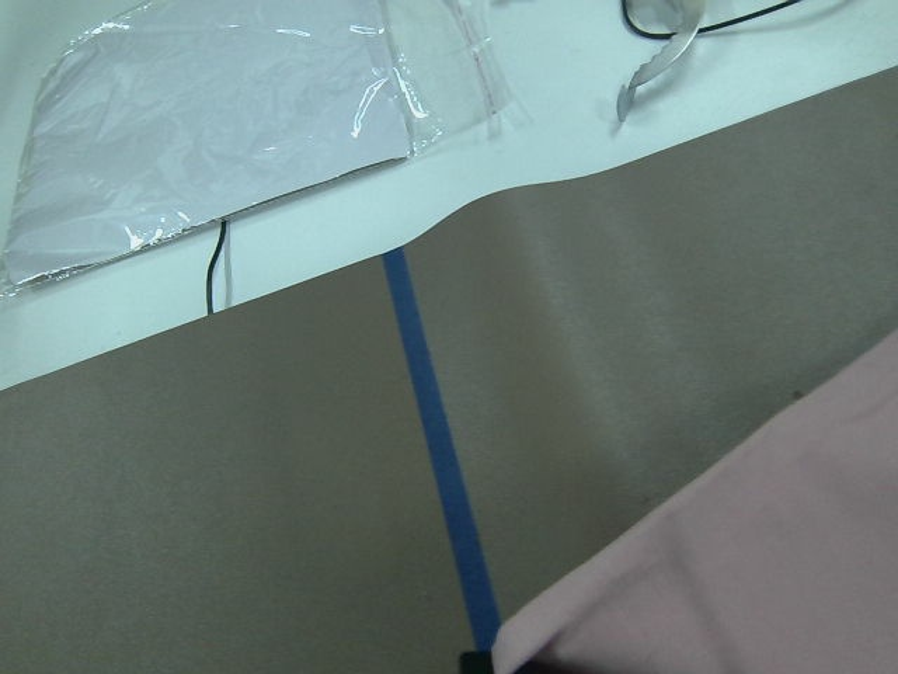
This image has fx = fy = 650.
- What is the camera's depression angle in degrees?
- 57°
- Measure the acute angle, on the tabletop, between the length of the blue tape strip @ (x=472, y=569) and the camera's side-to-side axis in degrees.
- 76°
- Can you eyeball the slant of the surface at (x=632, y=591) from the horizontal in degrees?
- 22°
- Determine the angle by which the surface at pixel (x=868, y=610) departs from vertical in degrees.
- 83°
